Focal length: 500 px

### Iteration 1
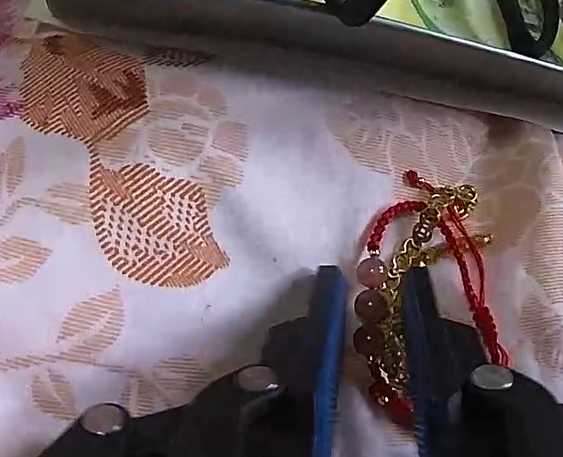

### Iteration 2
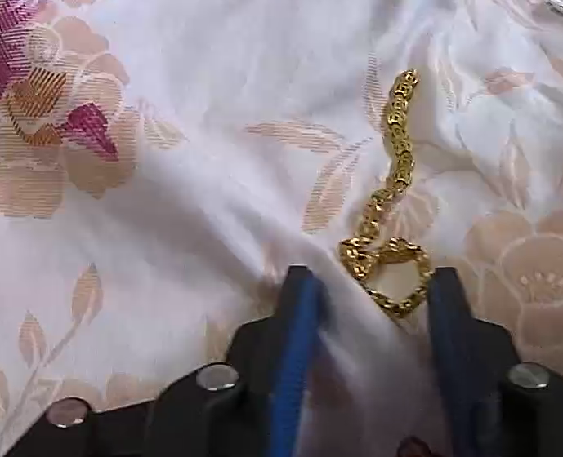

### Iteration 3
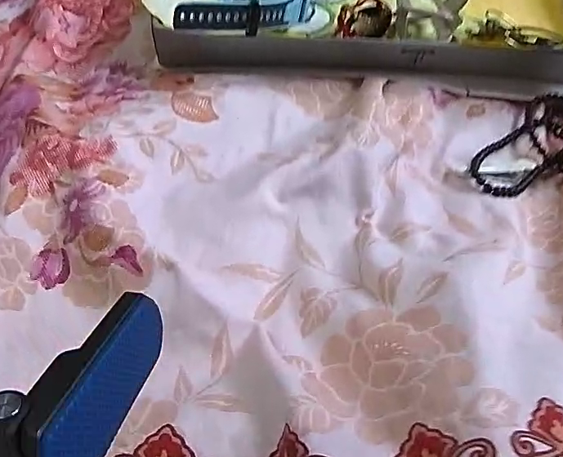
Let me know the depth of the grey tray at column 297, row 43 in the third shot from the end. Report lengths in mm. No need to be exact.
118

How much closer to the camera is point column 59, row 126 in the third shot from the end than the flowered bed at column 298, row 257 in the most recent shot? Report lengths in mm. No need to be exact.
139


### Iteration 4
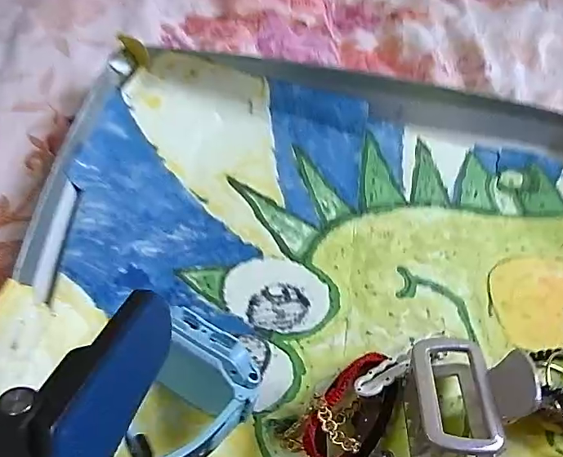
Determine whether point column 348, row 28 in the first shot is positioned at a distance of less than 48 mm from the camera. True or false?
false

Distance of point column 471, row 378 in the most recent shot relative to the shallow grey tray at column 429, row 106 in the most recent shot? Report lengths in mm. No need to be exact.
196

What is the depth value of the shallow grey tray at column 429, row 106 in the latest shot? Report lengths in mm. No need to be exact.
328

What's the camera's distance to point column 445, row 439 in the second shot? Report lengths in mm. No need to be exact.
96

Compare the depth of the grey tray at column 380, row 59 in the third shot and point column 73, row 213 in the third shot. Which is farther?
grey tray at column 380, row 59 in the third shot

